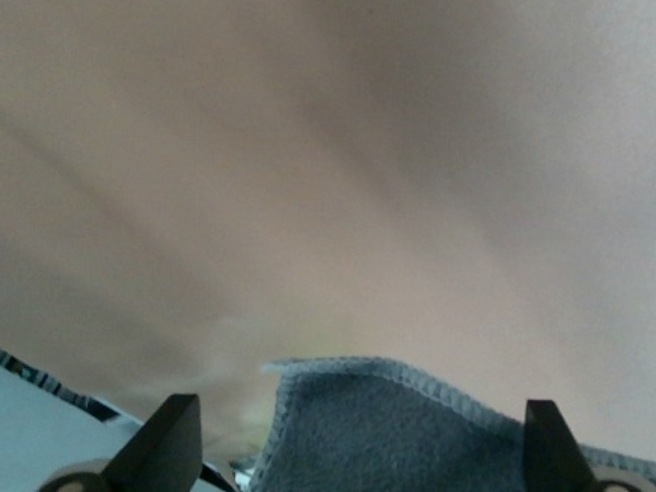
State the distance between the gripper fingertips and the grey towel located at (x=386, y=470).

0.012 m

